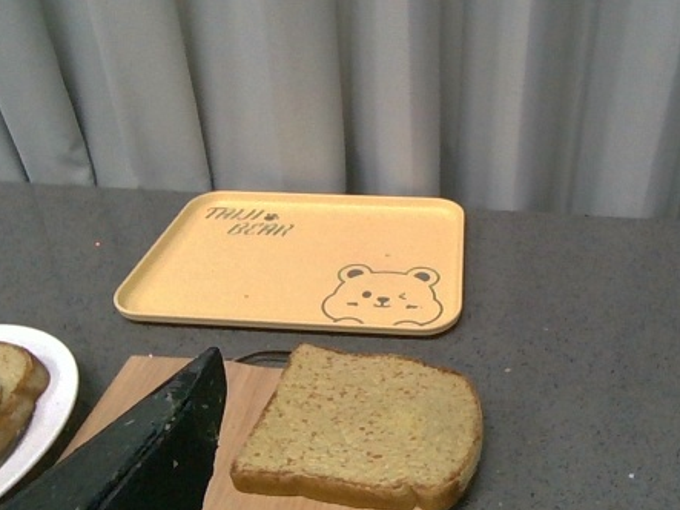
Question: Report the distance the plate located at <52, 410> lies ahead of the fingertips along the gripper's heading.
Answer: Around 207 millimeters to go.

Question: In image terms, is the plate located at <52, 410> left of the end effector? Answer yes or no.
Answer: Yes.

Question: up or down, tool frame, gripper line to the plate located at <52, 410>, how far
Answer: Approximately 233 millimeters down.

